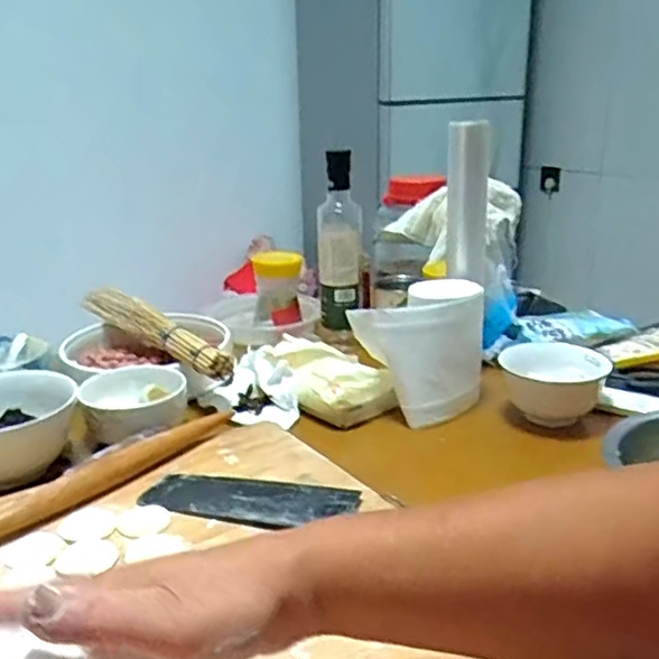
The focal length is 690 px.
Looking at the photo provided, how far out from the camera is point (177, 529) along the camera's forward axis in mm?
534

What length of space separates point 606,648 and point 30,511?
0.422m

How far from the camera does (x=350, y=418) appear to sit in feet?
2.428

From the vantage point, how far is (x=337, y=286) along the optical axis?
942 millimetres

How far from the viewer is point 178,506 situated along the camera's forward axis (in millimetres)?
564

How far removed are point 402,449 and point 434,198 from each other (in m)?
0.483

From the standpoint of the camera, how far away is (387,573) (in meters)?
0.316

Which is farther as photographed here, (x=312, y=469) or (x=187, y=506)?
(x=312, y=469)

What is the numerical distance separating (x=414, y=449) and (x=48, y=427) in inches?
14.76

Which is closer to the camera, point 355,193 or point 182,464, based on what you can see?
point 182,464

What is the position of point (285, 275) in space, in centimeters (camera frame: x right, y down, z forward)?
(-6.4, -7.9, 100.0)

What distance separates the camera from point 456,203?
817 mm

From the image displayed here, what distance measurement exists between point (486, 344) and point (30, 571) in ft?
2.008

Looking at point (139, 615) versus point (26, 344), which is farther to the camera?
point (26, 344)

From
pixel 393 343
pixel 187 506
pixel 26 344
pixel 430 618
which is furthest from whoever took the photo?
pixel 26 344

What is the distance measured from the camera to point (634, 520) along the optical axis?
0.305 meters

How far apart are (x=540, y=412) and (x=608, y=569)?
43.3cm

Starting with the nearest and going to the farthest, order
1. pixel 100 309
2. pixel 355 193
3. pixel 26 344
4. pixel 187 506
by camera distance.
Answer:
pixel 187 506
pixel 26 344
pixel 100 309
pixel 355 193

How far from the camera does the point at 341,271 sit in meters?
0.939

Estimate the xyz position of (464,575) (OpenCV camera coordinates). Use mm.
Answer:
(61, 111, 309)

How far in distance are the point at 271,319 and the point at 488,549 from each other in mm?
719

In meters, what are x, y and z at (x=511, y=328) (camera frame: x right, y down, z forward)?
(0.251, -0.001, 0.946)

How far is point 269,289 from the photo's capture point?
100.8 cm
